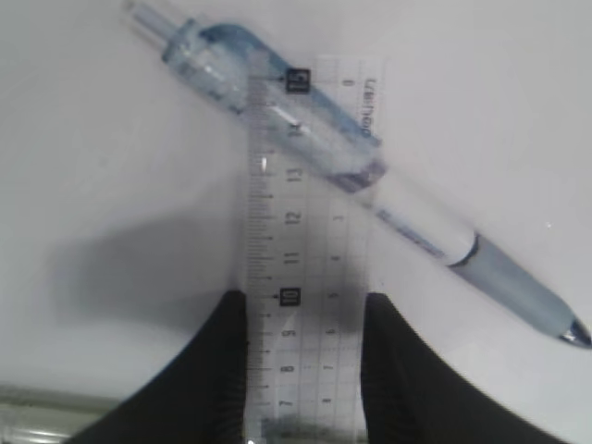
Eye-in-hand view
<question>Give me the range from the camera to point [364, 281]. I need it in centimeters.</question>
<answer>The distance from the camera to point [364, 281] is 11.6 cm.</answer>
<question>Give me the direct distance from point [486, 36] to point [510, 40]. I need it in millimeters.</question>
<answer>Measured in 3D, the distance from point [486, 36] to point [510, 40] is 6 mm.</answer>
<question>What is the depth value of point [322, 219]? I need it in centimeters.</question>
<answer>Relative to the camera, point [322, 219] sits at a depth of 10.6 cm.</answer>
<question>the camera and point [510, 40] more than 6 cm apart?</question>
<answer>yes</answer>
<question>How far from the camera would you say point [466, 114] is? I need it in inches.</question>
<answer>Point [466, 114] appears at a camera distance of 4.2 in.</answer>
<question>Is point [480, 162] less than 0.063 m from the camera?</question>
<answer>no</answer>
